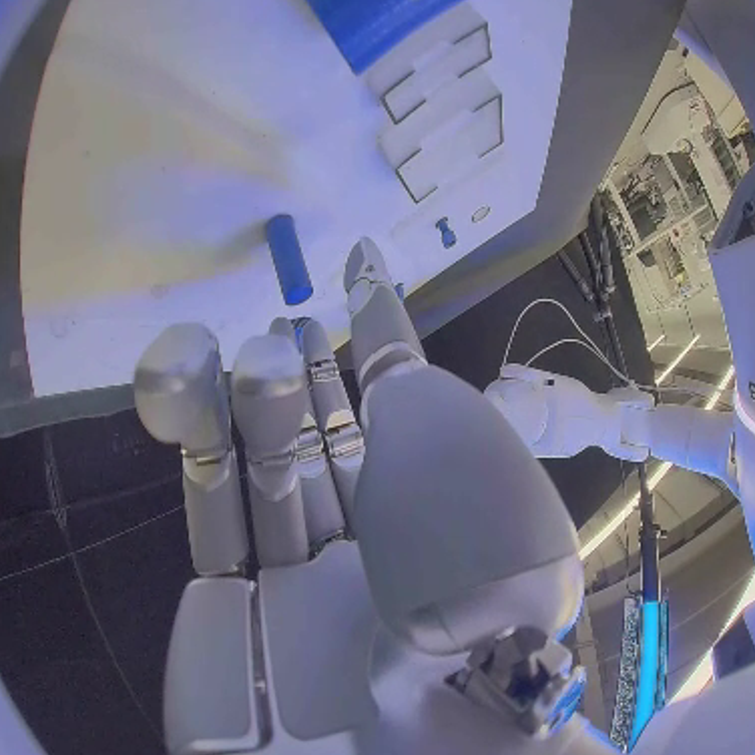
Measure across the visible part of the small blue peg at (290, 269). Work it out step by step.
Physical span ~ 4.8 cm
Endpoints: (275, 215), (300, 304)
Span in pixels = sqrt((300 - 275)**2 + (304 - 215)**2) = 92 px
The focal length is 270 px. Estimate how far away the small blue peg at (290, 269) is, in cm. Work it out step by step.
Distance from the camera = focal length * physical span / span in pixels = 270 * 4.8 / 92 = 14.1 cm
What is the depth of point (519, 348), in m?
0.73
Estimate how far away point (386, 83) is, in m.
0.10
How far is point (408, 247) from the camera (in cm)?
25.3
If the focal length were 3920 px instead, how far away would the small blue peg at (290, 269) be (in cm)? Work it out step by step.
Distance from the camera = focal length * physical span / span in pixels = 3920 * 4.8 / 92 = 204.5 cm
